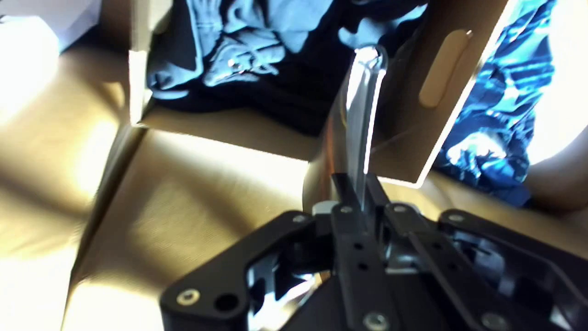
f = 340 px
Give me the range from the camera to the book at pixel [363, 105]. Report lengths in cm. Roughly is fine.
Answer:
15 centimeters.
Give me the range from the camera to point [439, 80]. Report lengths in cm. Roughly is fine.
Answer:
47 centimeters.
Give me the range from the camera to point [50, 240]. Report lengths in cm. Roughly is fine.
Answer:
33 centimeters.
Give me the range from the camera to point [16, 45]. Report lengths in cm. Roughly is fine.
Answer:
41 centimeters.
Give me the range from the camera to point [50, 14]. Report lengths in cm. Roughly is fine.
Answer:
46 centimeters.
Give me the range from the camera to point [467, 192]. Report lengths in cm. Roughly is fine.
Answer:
83 centimeters.
